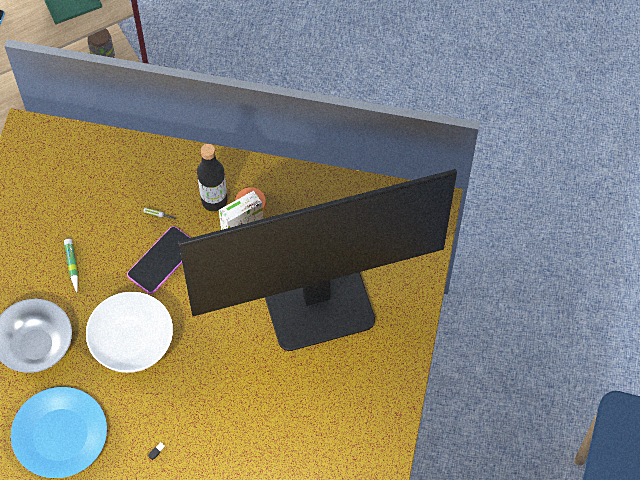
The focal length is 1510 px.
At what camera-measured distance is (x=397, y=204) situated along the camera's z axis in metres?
2.994

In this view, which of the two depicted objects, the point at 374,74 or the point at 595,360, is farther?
the point at 374,74

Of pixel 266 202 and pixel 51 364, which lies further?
pixel 266 202

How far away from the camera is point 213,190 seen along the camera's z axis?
3357 mm

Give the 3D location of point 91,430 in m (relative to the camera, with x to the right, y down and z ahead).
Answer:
(-0.485, 0.405, 3.206)

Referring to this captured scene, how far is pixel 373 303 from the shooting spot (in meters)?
3.346

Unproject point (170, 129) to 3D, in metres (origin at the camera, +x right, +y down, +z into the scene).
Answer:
(-0.363, -0.269, 3.669)

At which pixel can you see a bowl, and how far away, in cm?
(129, 332), 331.0 cm

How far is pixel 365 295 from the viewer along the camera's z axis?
3.344m

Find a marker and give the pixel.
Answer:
(71, 262)

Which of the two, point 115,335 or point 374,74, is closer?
point 115,335

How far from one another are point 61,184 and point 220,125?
406 millimetres

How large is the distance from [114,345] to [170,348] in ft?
0.401

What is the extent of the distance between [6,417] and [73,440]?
0.157 meters

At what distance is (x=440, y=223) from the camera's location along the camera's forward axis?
3.131 meters

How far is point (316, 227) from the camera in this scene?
9.776 feet

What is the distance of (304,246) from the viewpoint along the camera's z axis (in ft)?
9.973

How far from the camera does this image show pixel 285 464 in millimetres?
3181

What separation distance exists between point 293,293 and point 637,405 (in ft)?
2.874
